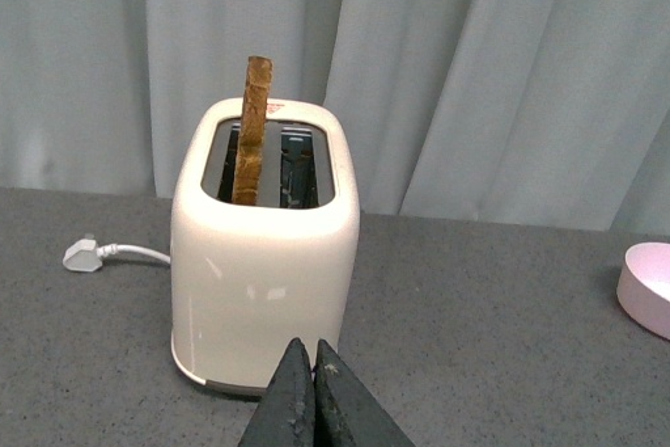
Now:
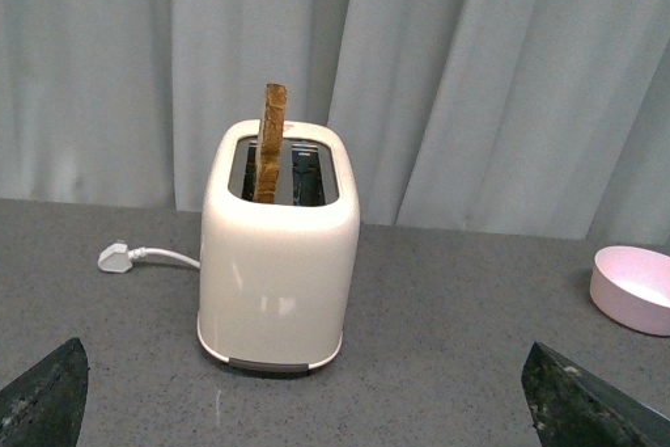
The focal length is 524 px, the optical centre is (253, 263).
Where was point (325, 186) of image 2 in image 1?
[318, 180]
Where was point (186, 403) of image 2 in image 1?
[155, 433]
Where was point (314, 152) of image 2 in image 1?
[307, 137]
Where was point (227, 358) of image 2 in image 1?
[203, 380]
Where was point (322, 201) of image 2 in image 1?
[315, 198]
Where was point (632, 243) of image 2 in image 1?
[662, 236]
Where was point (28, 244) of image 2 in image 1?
out of view
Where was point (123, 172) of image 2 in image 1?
[96, 155]
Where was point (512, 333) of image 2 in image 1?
[530, 344]
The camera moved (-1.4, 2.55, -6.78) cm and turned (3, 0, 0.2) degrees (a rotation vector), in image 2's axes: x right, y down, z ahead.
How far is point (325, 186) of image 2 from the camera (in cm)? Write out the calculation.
Match in image 1: (318, 180)
Lens distortion: small
Corrected for the turn = (318, 180) rotated by (-3, 0, -0.2) degrees = (317, 208)
Parallax in y = 208 - 186 = 22 px
Pixels from centre = 208 - 263 = -55 px
Depth = (focal length * move down - pixels from centre * move ahead) / parallax = (524 * 2.55 - (-55) * (-6.78)) / 22 = (1336.2 - 372.9) / 22 = 963.3 / 22 = 43.8 cm
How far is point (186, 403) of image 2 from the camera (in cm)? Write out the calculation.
Match in image 1: (155, 433)
Lens distortion: small
Corrected for the turn = (155, 433) rotated by (-3, 0, -0.2) degrees = (154, 464)
Parallax in y = 464 - 403 = 61 px
Pixels from centre = 464 - 263 = 201 px
Depth = (focal length * move down - pixels from centre * move ahead) / parallax = (524 * 2.55 - 201 * (-6.78)) / 61 = (1336.2 - (-1362.78)) / 61 = 2698.98 / 61 = 44.2 cm
